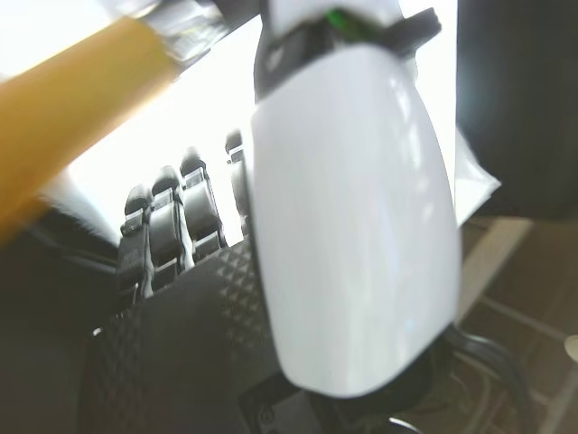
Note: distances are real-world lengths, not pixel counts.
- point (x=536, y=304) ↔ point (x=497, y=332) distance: 1 ft.
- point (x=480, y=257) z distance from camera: 6 ft.
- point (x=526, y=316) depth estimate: 6 ft.
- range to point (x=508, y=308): 6 ft.
